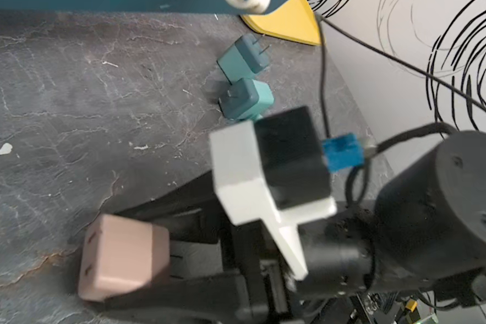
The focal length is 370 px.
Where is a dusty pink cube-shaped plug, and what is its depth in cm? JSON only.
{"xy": [125, 245], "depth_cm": 20.9}
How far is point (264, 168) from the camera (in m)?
0.140
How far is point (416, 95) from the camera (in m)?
0.709
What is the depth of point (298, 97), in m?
0.542
